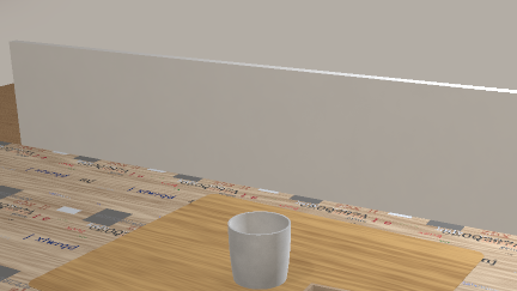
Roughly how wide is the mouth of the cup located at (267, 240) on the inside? About 63 mm
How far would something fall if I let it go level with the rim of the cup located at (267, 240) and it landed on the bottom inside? About 57 mm
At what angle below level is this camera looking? About 16 deg
